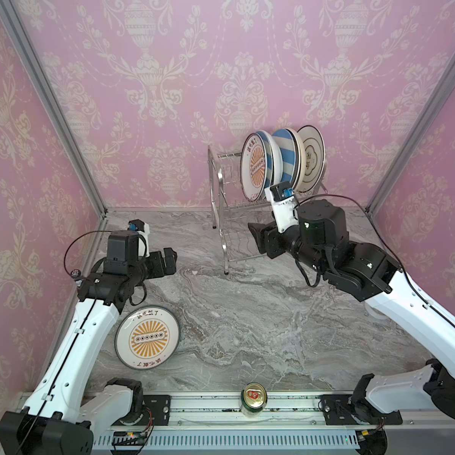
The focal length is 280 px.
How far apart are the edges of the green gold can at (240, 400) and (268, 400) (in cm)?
6.7
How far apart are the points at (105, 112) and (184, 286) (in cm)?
65.0
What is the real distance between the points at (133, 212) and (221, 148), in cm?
48.7
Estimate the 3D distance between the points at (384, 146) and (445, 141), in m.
0.189
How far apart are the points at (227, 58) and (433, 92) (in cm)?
64.4
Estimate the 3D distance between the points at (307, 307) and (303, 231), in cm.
57.3
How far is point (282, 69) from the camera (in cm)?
83.5
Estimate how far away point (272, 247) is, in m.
0.560
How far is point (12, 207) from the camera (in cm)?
75.2
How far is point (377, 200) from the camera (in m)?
1.195
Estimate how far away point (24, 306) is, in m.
0.801
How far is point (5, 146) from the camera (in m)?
0.730
